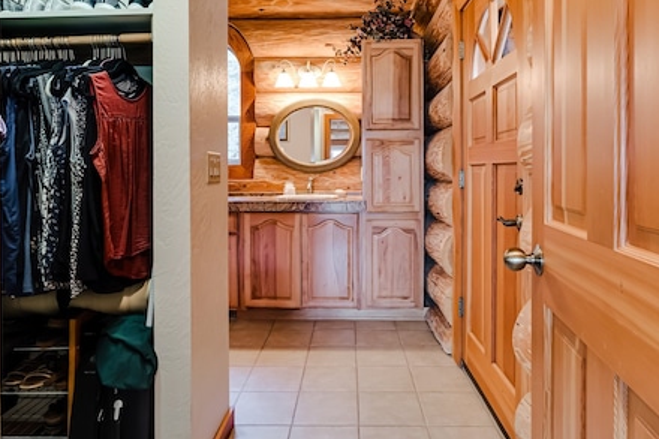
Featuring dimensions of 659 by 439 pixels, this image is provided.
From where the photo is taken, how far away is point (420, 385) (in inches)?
93.9

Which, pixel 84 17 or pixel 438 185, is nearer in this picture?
pixel 84 17

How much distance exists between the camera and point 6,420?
180cm

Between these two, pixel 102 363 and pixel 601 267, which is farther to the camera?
pixel 102 363

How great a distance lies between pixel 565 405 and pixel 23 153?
5.36 feet

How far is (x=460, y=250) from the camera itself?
2.55 m

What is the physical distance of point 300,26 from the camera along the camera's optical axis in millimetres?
3658

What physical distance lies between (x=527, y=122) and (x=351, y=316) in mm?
2372

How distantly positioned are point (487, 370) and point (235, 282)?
1.89 metres

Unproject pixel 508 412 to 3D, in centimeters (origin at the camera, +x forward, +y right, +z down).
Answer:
(188, 76, 81)

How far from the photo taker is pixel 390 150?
3.14m

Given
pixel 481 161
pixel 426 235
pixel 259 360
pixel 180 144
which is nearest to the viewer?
pixel 180 144

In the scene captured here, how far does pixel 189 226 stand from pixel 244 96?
255 cm

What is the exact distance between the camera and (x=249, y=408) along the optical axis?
7.21ft

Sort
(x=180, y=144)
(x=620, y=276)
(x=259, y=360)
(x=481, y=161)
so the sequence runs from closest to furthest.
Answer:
(x=620, y=276) → (x=180, y=144) → (x=481, y=161) → (x=259, y=360)

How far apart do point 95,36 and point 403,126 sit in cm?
210

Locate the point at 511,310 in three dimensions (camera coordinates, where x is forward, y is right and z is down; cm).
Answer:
(189, 79, 39)

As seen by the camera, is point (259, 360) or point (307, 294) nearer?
point (259, 360)

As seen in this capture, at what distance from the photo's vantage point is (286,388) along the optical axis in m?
2.38

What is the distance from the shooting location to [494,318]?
2059mm

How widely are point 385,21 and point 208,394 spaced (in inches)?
110

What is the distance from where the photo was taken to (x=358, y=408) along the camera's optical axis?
2.17m

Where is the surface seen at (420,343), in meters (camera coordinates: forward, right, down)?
(2.94, 0.60, 0.82)
